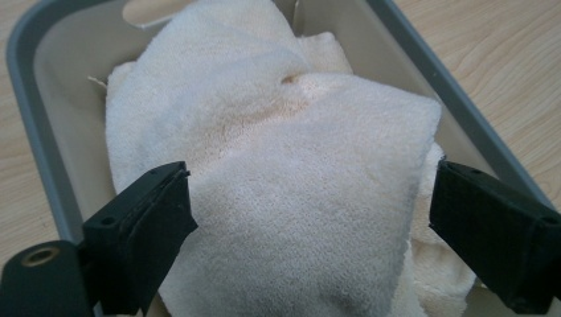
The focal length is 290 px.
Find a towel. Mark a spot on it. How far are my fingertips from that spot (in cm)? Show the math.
Where the fingertips would meet: at (305, 177), depth ≈ 11.4 cm
Towel: at (301, 140), depth ≈ 11.4 cm
Ahead = object depth − fingertip depth = 11.4 − 11.4 = 0.0 cm
Right of the fingertips ≈ -0.2 cm
Down from the fingertips ≈ -1.5 cm
Total distance = √(ahead² + right² + down²) = √(0.0² + (-0.2)² + (-1.5)²) = 1.5 cm
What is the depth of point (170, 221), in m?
0.078
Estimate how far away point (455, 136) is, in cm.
15.3
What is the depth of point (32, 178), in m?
0.210
